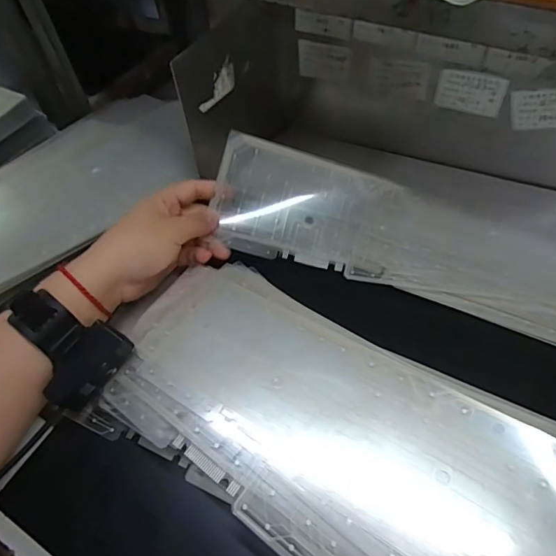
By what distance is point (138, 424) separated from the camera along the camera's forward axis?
0.334 m

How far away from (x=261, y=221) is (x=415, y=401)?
0.222 meters

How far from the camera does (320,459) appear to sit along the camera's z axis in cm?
30.2

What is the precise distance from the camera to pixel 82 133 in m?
0.531

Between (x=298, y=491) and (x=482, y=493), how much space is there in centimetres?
11.3

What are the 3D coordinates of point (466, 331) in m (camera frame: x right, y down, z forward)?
(0.177, 0.052, 0.444)

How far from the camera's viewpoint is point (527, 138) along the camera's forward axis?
1.509 ft

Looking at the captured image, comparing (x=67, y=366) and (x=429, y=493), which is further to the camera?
(x=67, y=366)

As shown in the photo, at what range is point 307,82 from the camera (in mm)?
537

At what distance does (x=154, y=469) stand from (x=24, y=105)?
1.530 ft

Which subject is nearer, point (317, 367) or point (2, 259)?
point (317, 367)

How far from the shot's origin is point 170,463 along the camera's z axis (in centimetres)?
34.4

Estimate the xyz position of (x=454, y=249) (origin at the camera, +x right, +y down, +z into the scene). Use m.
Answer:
(0.163, -0.025, 0.439)

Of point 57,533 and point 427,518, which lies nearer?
point 427,518

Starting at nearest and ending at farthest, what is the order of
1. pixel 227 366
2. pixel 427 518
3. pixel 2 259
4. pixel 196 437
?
pixel 427 518
pixel 196 437
pixel 227 366
pixel 2 259

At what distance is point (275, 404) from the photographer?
0.328 m

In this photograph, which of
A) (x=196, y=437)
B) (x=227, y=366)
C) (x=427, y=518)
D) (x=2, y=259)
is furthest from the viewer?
(x=2, y=259)

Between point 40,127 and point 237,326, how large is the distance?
0.405 metres

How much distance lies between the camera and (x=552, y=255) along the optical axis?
423 mm

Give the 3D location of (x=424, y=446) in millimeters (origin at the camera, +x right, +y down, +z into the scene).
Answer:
(96, 112, 303)

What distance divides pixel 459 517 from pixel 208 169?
0.366m

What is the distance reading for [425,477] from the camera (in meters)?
0.292

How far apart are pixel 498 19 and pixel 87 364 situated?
34.6 centimetres
